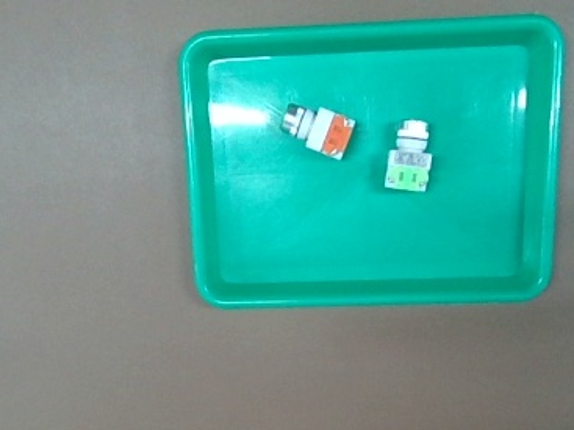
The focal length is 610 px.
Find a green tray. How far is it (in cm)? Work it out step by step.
Position in the image: (296, 225)
Opposite edges: (187, 170), (558, 157)
Apparent size = √((558 - 187)² + (170 - 157)²) = 371 px
Actual size ≈ 33.6 cm
Depth = focal length · actual size / apparent size = 610 · 33.6 / 371 = 55.2 cm
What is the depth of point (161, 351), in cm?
63.0
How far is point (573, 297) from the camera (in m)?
0.594
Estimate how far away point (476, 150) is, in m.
0.567
